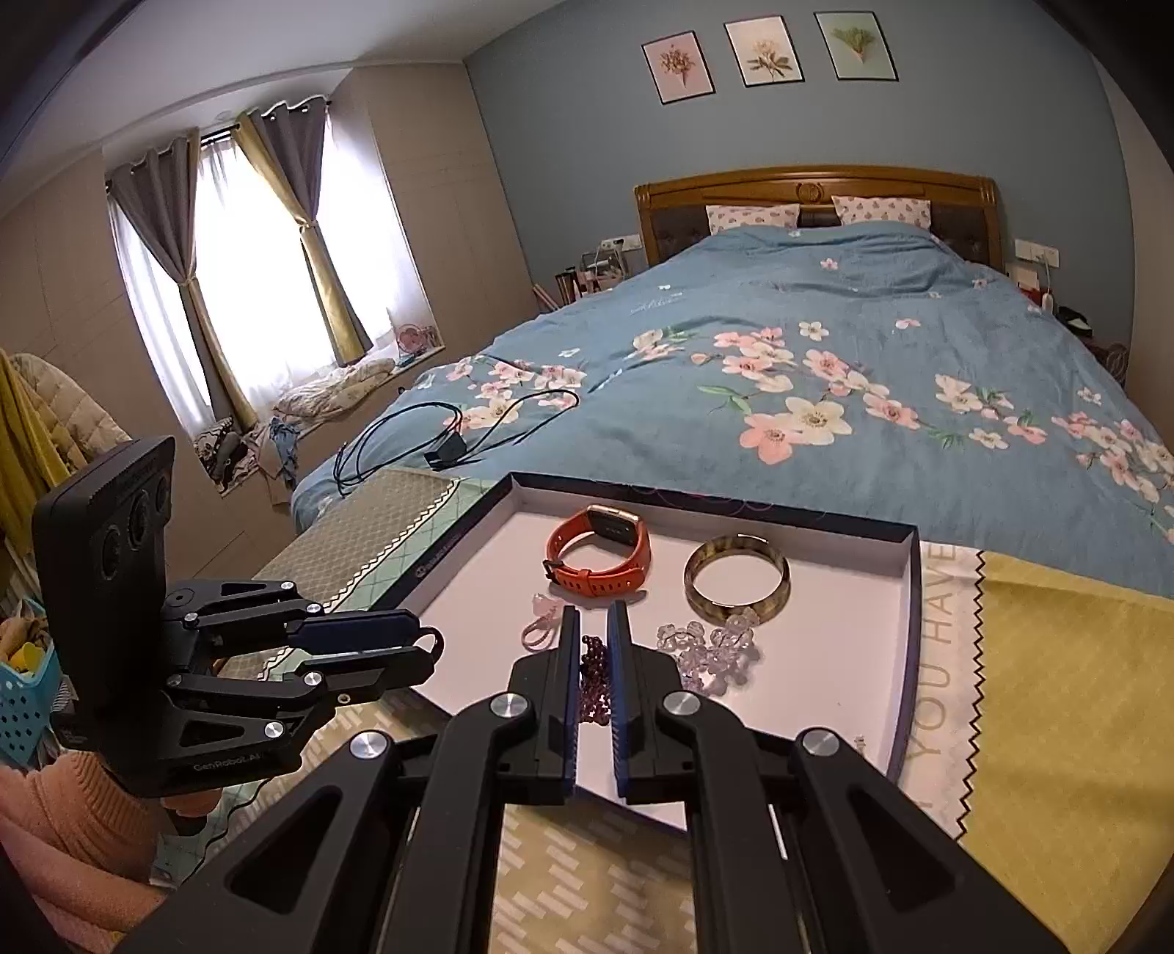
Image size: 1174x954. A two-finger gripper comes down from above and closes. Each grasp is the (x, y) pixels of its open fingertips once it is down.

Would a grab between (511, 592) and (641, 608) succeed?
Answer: No

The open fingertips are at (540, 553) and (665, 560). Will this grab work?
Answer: Yes

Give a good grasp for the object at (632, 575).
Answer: [[531, 579], [663, 536]]

